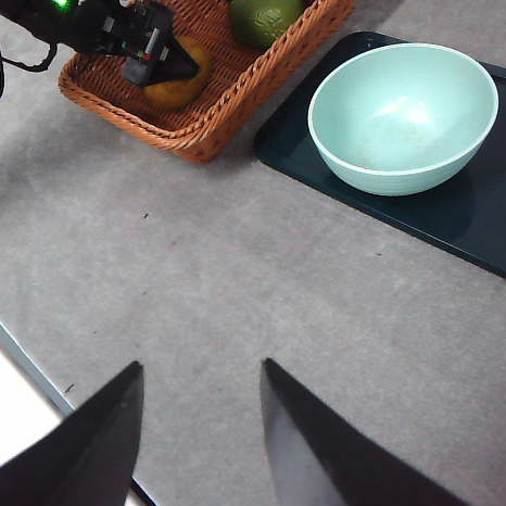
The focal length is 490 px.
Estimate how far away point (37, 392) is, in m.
0.379
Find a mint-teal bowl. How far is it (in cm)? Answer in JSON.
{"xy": [400, 118], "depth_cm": 38.4}
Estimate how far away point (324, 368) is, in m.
0.322
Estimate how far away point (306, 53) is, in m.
0.457
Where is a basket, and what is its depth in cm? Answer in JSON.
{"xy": [197, 130], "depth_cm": 37.8}
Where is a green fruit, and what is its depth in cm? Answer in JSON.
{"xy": [260, 21], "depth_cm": 43.0}
